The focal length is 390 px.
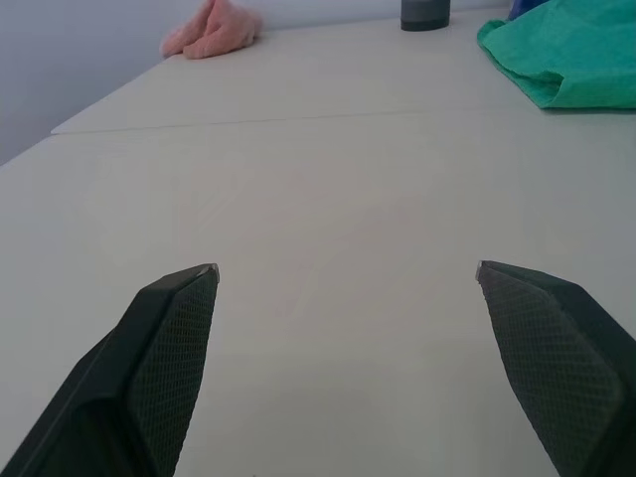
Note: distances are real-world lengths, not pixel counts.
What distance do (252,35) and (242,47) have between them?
0.073ft

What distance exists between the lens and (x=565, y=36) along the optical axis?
327 mm

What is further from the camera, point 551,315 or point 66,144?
point 66,144

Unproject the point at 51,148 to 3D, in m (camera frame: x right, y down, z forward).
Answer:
(-0.244, -0.082, 0.352)

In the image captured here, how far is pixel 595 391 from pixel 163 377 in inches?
2.75

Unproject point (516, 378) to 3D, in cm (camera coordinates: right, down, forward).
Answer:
(4.2, 3.0, 8.2)

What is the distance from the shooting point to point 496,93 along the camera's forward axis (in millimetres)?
311

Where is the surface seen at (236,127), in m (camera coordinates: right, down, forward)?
(-0.069, -0.093, 0.327)

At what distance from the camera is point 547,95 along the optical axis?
0.929 feet

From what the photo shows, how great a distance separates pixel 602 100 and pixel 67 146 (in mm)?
431

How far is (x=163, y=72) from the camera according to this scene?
52.7cm

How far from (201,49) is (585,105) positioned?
1.570 ft

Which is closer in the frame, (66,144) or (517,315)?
(517,315)

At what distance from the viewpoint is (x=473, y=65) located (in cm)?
37.6

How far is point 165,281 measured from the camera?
8.1cm

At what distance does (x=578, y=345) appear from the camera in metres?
0.064

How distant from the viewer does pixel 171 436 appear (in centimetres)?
6.9

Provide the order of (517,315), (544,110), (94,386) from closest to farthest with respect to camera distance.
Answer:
1. (94,386)
2. (517,315)
3. (544,110)

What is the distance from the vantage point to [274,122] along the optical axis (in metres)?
0.324

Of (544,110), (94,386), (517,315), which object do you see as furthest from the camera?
(544,110)

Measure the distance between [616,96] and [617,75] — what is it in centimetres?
1.4

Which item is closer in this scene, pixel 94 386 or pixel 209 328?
pixel 94 386

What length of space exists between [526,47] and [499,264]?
0.349 meters
